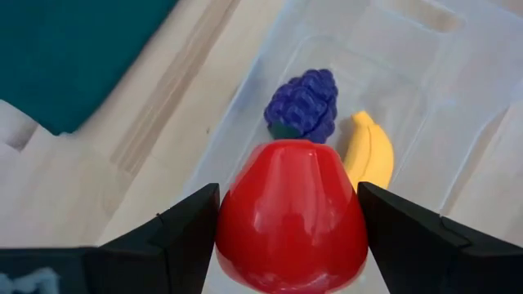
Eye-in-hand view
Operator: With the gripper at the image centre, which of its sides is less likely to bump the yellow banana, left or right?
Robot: left
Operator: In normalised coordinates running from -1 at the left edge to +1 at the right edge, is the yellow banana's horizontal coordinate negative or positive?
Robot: positive
